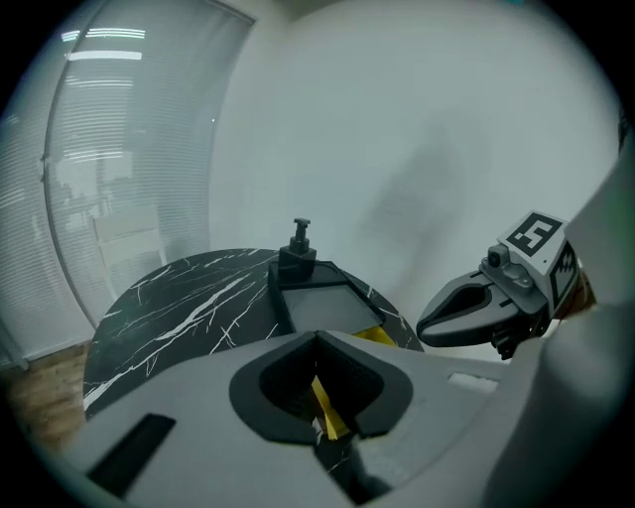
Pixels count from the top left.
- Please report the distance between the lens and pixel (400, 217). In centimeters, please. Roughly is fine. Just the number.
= 51
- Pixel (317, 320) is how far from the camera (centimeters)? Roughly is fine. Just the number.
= 27
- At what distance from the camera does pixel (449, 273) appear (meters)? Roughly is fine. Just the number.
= 0.44
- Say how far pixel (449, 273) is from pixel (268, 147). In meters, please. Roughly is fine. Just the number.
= 1.14
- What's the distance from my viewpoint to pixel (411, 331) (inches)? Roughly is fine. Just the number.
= 14
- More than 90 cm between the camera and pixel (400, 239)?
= no
